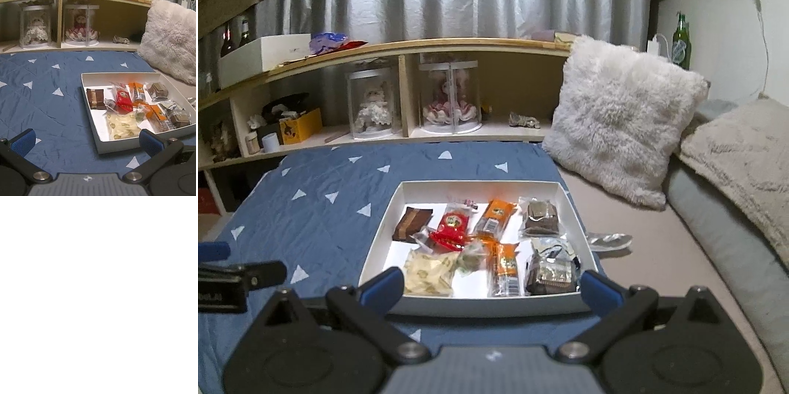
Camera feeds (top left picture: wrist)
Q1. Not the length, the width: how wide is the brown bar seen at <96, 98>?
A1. 4.9 cm

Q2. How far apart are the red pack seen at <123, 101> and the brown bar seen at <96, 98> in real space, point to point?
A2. 8.2 cm

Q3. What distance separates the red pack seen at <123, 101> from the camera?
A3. 43.6 cm

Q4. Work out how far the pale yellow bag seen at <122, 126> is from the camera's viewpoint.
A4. 37.1 cm

